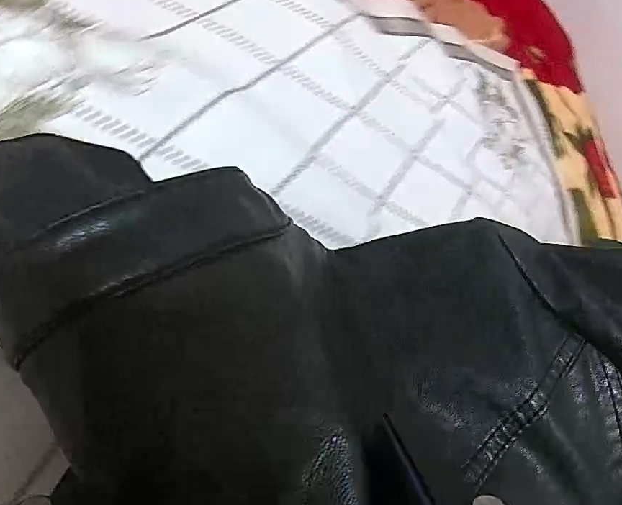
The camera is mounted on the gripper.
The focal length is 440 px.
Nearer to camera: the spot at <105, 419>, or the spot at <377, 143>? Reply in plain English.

I'd say the spot at <105, 419>.

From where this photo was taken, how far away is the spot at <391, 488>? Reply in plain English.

It's roughly 9.0 cm from the lens.

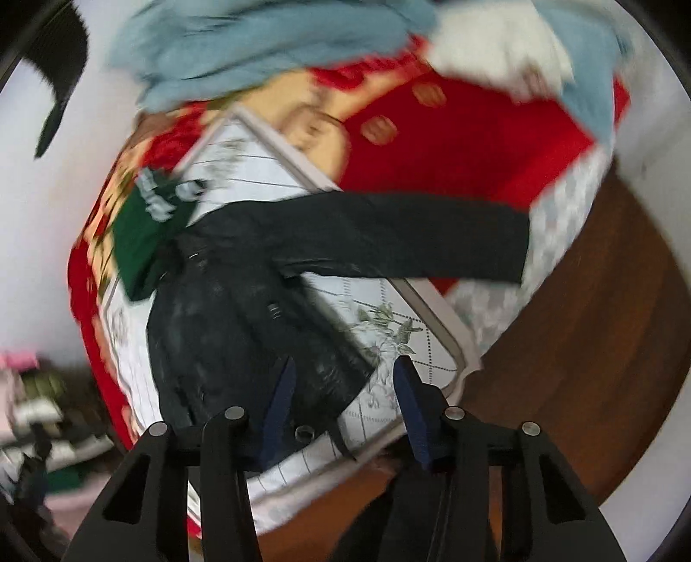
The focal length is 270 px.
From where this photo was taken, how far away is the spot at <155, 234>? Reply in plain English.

It's roughly 47.8 cm from the lens.

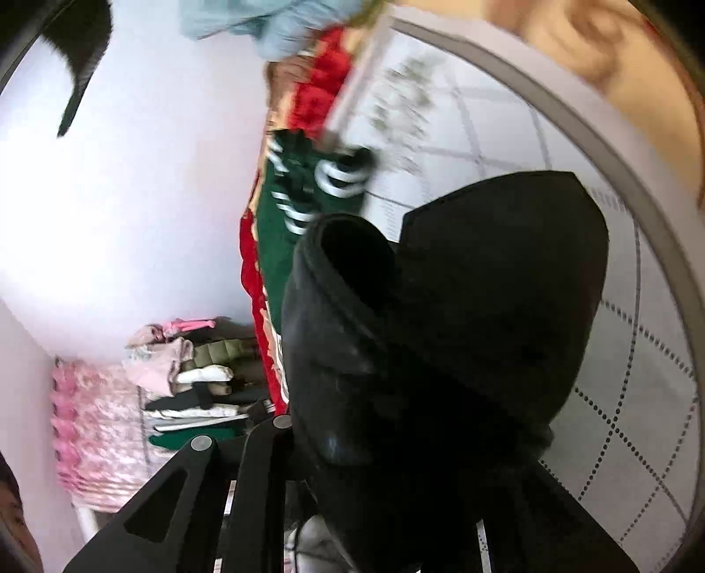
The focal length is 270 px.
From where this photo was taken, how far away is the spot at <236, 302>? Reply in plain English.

It's roughly 191.4 cm from the lens.

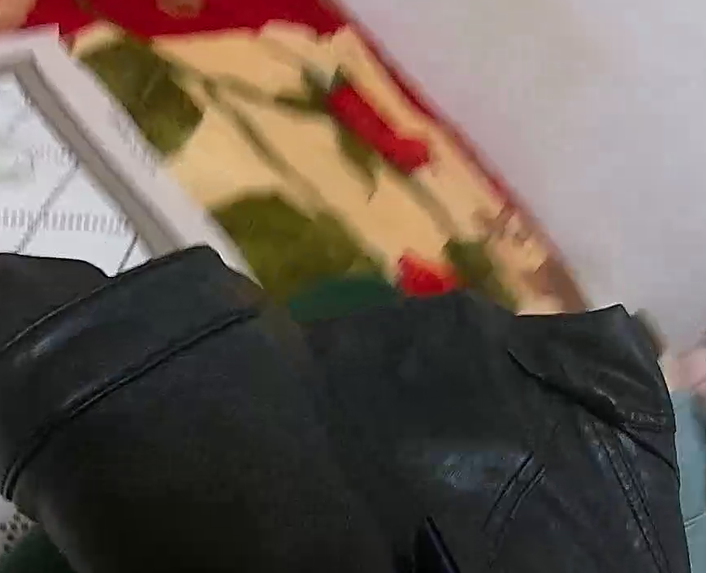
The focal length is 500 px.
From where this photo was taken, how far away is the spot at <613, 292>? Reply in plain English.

It's roughly 94.8 cm from the lens.

